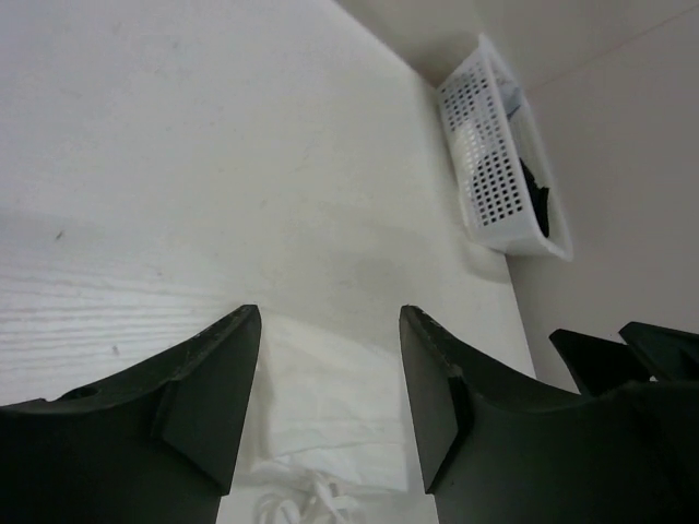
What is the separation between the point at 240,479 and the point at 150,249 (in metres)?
0.147

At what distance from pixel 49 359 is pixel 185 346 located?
13.7 cm

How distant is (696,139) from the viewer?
0.652 m

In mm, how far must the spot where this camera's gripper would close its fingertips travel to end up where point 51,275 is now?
149

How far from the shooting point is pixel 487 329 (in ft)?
2.009

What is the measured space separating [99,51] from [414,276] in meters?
0.356

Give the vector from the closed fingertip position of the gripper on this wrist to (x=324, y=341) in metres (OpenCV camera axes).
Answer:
(-0.009, 0.042, 0.194)

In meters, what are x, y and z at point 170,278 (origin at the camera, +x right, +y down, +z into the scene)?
(-0.102, 0.007, 0.255)

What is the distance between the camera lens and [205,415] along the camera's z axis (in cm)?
9.6

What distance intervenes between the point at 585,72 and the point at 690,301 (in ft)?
1.418

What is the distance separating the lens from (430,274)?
0.522m

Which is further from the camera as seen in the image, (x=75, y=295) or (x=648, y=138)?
(x=648, y=138)

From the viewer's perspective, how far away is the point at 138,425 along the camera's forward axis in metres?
0.065

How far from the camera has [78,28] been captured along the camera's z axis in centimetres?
25.3

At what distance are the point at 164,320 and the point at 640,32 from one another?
86.4 cm

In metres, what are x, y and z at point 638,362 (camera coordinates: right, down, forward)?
(0.248, 0.079, 0.352)

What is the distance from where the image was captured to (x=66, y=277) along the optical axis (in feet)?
0.694

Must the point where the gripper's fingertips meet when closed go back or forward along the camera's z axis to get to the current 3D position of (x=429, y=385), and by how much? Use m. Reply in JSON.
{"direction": "back", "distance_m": 0.048}

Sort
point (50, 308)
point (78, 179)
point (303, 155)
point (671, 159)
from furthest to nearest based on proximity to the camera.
point (671, 159), point (303, 155), point (78, 179), point (50, 308)

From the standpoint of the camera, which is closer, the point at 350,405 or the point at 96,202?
the point at 96,202

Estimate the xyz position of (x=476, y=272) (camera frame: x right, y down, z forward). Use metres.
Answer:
(0.204, 0.006, 0.643)

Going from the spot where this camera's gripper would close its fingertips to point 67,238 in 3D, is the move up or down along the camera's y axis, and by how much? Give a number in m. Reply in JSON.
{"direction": "up", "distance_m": 0.032}

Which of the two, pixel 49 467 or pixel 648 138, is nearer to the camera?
pixel 49 467

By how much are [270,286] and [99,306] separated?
120mm

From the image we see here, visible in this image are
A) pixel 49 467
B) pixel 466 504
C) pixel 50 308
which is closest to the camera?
pixel 49 467

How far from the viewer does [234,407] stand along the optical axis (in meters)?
0.120

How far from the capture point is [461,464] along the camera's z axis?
76 millimetres
